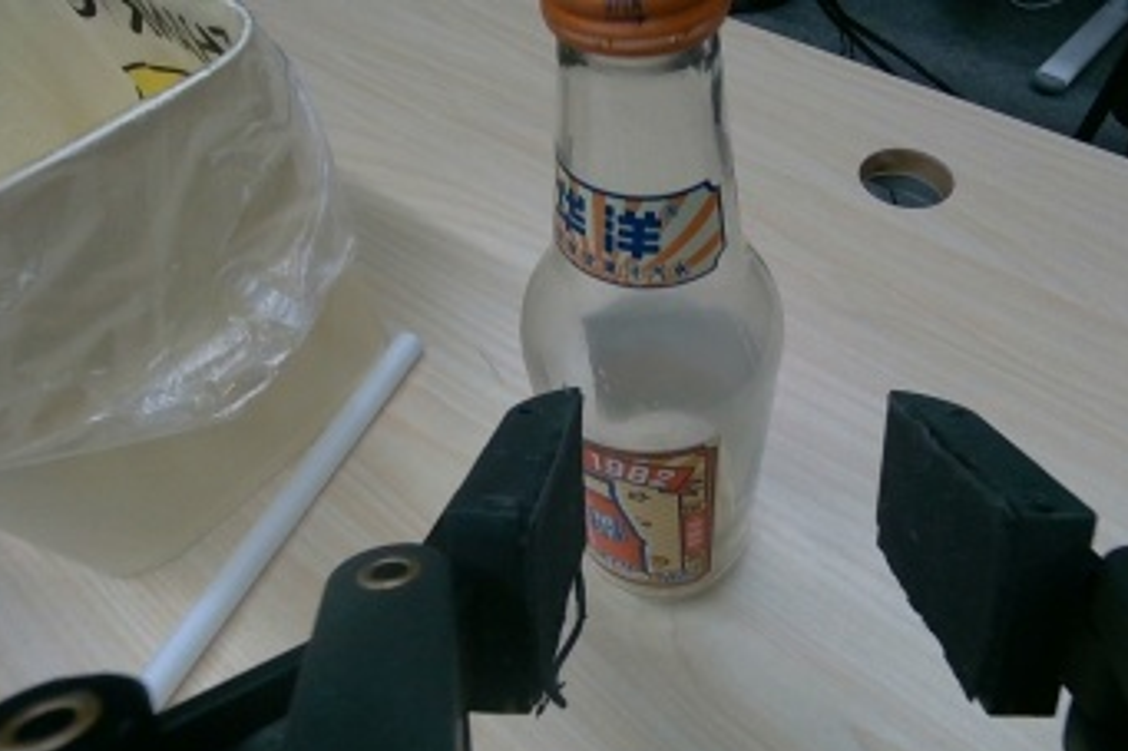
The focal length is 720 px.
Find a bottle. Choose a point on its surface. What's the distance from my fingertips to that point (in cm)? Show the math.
Where the fingertips would meet: pixel (727, 438), depth ≈ 11.2 cm
Bottle: pixel (656, 315), depth ≈ 13.9 cm
Forward = object depth − fingertip depth = 13.9 − 11.2 = 2.7 cm
Right of the fingertips ≈ -1.1 cm
Down from the fingertips ≈ -2.2 cm
Straight-line distance = √(forward² + right² + down²) = √(2.7² + (-1.1)² + (-2.2)²) = 3.7 cm
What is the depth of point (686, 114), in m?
0.11
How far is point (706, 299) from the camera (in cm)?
14.1
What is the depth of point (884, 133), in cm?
40.4
